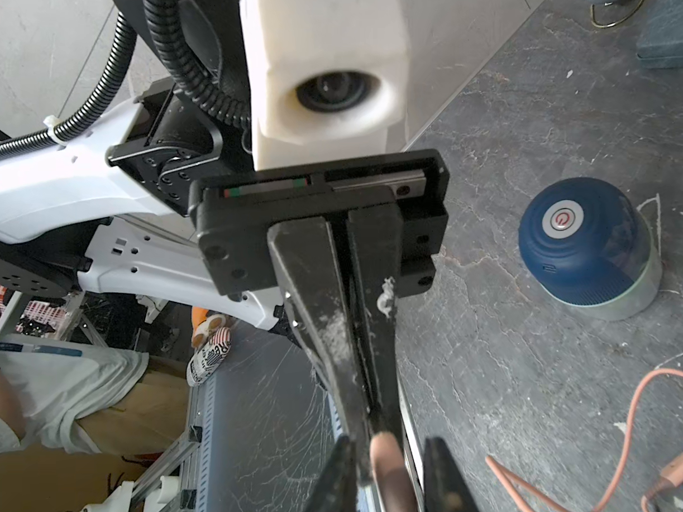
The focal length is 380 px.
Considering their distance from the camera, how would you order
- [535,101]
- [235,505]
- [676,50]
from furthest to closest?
[235,505], [535,101], [676,50]

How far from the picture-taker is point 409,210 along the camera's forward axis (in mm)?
159

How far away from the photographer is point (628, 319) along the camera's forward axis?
0.30 metres

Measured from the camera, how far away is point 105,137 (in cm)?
24.5

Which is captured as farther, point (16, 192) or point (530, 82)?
point (530, 82)

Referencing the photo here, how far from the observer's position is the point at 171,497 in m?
0.76

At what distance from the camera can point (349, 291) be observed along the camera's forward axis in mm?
138

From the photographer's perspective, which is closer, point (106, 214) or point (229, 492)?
point (106, 214)

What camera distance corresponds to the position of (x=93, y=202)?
10.38 inches

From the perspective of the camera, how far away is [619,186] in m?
0.34

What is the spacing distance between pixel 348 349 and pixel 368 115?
71mm

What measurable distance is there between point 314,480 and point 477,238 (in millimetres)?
369

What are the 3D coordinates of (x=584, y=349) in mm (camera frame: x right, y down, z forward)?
(222, 79, 317)

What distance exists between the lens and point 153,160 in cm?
22.3

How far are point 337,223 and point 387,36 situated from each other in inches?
3.03

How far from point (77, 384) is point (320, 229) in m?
1.28

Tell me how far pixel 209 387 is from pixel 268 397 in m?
0.26

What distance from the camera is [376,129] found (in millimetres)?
92

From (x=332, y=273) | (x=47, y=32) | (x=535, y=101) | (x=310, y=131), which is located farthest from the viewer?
(x=47, y=32)

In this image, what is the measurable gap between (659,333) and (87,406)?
1348 millimetres

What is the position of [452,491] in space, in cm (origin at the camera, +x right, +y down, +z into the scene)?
(2.2, 4.2, 7.2)

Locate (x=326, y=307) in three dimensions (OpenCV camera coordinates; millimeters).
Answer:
(-4, 16, 130)
